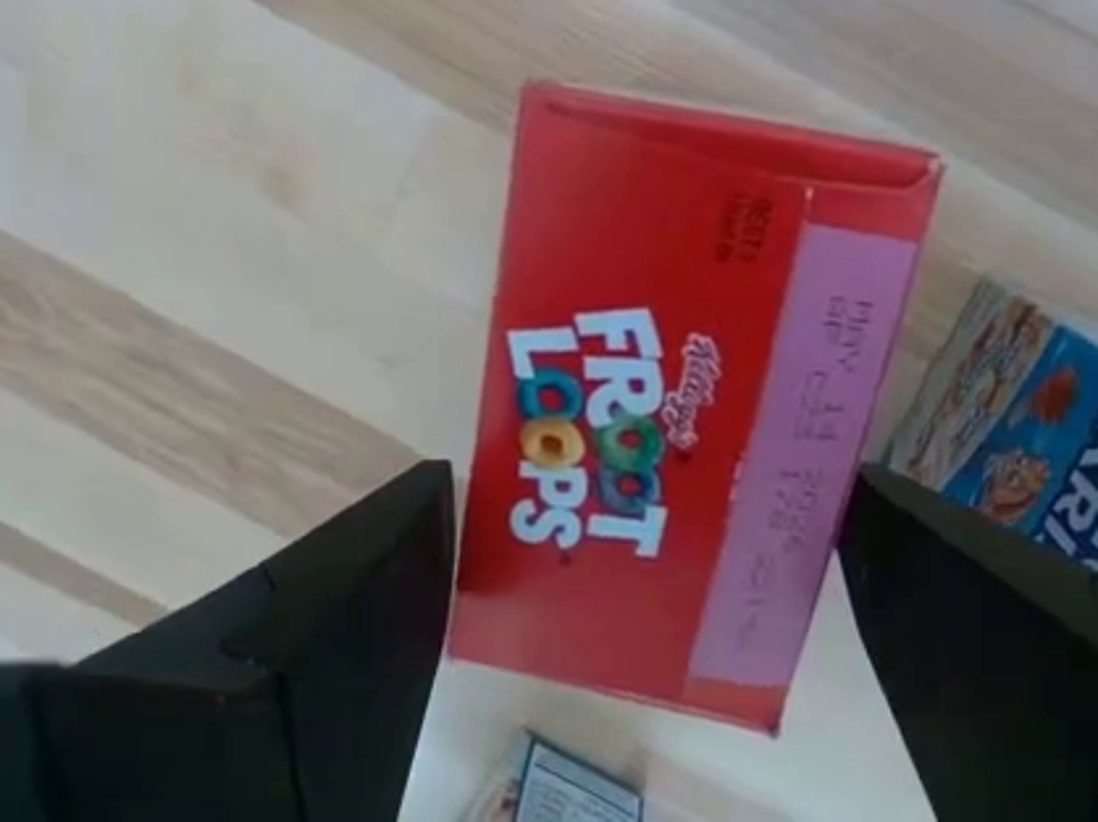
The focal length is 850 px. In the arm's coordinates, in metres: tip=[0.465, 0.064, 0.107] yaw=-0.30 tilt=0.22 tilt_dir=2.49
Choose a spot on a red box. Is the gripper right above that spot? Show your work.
Red box: at (681, 403)
Where the gripper would land: (655, 500)
Error right in the image ≈ 0.003 m
Error up in the image ≈ 0.018 m
Image right, in the arm's axes = (cos(yaw), sin(yaw)) = (cos(-0.30), sin(-0.30)) = (0.955, -0.296)
Image up, in the arm's axes = (-sin(yaw), cos(yaw)) = (0.296, 0.955)
Move = error right × image right + error up × image up = 0.003 × (0.955, -0.296) + 0.018 × (0.296, 0.955) = (0.008, 0.016) m
New position = tip + move = (0.465, 0.064) + (0.008, 0.016) = (0.473, 0.080) m
Distance to move = √(0.008² + 0.016²) = 0.018 m
Lined up (within 0.02 m)? 0.018 < 0.02, so yes
